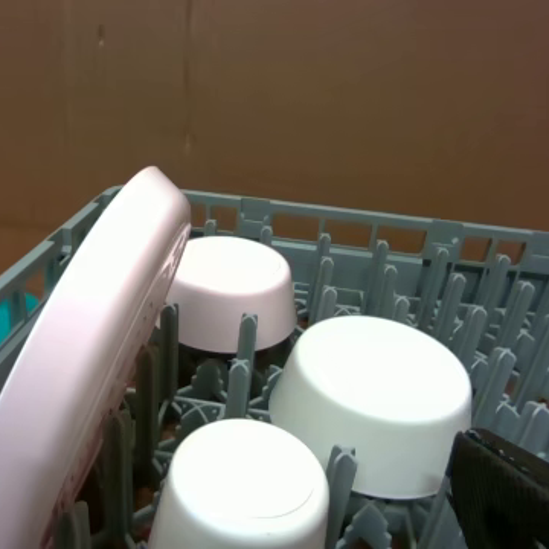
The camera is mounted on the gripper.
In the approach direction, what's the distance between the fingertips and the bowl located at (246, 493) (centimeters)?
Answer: That'd be 4.6 cm.
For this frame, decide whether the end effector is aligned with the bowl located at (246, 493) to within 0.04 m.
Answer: no
